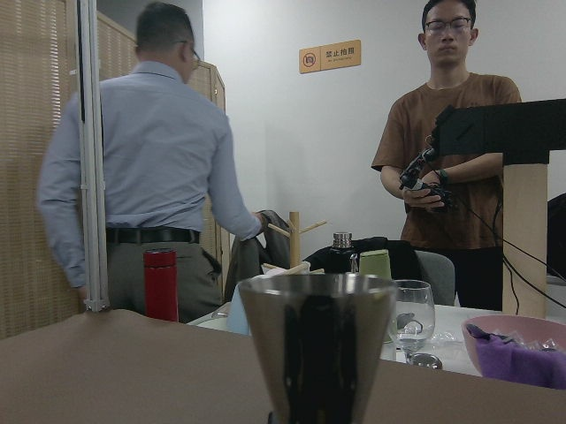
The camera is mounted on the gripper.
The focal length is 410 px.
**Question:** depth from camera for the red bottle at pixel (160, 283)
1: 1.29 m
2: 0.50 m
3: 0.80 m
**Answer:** 3

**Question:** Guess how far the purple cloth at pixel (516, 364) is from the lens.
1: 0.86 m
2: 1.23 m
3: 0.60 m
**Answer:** 3

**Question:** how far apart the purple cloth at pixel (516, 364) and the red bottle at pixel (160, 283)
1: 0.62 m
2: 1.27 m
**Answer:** 1

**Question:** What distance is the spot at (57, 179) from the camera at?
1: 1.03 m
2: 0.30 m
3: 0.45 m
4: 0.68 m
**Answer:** 1

